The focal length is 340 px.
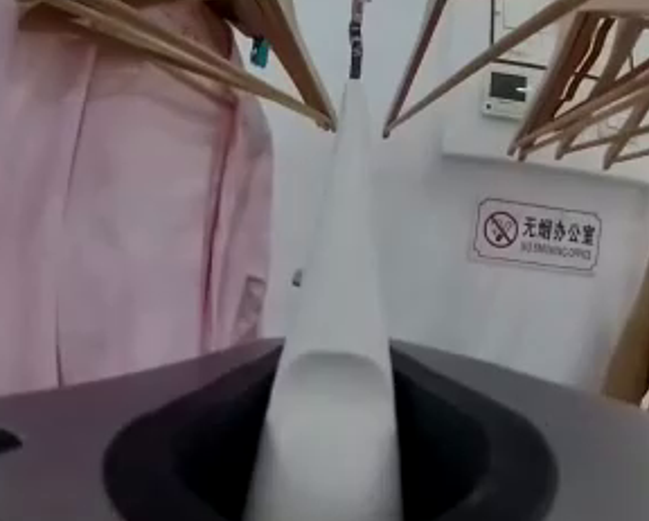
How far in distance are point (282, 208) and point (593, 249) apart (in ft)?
1.97

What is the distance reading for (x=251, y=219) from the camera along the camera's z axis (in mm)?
477

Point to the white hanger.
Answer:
(334, 253)

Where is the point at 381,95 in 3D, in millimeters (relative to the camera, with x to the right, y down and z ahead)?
(109, -305, 580)

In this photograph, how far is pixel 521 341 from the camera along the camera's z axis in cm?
59.9

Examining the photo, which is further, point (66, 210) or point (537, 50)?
point (537, 50)

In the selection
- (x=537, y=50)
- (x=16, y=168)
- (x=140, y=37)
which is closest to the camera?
(x=16, y=168)

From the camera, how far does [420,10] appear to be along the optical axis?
53.0cm

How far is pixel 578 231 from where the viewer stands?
21.68 inches

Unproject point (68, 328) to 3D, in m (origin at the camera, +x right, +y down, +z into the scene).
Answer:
(-0.209, 0.066, 0.252)

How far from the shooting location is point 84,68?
211 mm

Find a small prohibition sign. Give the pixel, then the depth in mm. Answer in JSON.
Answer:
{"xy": [537, 233], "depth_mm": 566}

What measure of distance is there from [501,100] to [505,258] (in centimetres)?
28.3

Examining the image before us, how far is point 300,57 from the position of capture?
0.39 metres

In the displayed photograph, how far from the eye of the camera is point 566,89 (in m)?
0.34

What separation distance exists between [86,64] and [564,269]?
29.68 inches

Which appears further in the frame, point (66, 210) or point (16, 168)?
point (66, 210)

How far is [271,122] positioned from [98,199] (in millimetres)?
430

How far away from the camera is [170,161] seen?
32.5 cm
